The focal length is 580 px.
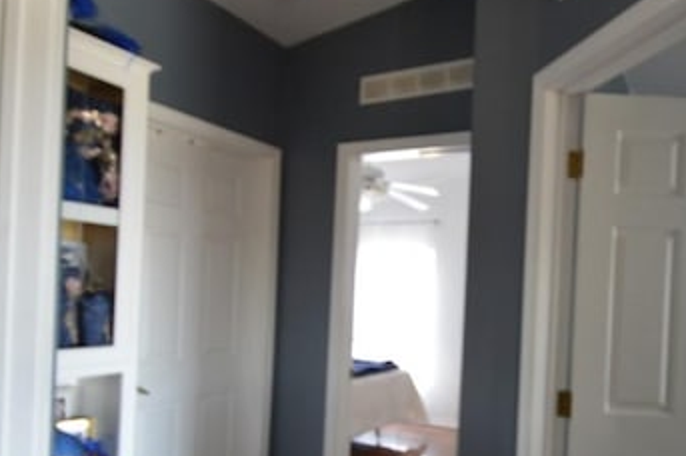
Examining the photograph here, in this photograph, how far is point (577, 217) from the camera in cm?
178

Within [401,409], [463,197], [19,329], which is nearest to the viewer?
[19,329]

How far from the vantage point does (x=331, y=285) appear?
9.63ft

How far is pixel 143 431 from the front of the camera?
258 cm

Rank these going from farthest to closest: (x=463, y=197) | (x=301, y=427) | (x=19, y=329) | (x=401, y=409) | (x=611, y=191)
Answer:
(x=463, y=197) > (x=401, y=409) > (x=301, y=427) > (x=611, y=191) > (x=19, y=329)

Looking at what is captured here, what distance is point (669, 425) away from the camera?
1.64 metres

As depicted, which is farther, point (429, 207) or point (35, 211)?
point (429, 207)

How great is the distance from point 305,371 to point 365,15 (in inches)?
70.6

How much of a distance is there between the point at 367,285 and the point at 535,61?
5029 mm

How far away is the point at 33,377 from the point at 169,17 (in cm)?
174

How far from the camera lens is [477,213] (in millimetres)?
1996

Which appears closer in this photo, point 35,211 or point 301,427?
point 35,211

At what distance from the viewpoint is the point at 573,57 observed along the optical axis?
5.46 ft

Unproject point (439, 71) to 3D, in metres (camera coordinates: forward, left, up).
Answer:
(2.73, -0.45, 0.71)

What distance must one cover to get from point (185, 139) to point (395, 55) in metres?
1.06

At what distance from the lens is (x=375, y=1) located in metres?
2.89

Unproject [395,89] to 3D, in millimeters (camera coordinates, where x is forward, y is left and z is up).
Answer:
(2862, -265, 650)

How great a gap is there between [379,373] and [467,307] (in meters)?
3.12

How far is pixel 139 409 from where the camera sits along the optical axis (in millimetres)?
2573

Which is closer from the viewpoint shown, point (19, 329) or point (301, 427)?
point (19, 329)

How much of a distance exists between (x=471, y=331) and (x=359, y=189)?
1258 mm

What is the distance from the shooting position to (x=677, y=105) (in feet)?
5.78

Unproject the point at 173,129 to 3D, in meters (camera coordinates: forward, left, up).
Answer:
(2.76, 0.73, 0.42)
